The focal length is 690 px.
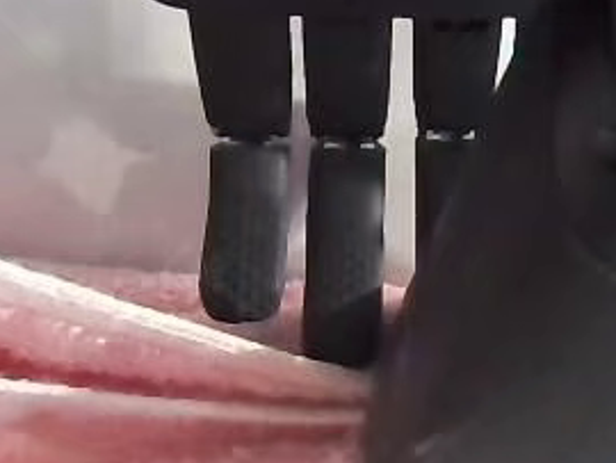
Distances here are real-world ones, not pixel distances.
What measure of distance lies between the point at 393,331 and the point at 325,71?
0.183 feet

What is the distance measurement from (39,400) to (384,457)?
0.07 m

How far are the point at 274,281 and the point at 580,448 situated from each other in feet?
0.22

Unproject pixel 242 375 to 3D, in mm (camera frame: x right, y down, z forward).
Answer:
(-10, 24, 118)

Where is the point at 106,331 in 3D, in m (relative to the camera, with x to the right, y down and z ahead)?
(-0.032, 0.016, 0.119)

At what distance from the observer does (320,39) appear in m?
0.12

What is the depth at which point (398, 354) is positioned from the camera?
3.12 inches

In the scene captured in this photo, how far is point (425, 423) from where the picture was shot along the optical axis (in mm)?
74

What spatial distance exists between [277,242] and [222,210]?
0.01 meters

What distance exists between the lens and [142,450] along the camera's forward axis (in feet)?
0.39

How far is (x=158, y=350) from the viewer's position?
0.12 meters

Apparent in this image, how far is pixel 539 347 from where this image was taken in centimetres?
5.9

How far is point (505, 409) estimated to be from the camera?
65 mm

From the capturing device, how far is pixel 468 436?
6.9 centimetres

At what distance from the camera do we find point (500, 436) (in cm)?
6.6

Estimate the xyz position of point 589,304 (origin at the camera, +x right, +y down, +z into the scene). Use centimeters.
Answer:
(2.4, 0.6, 5.4)
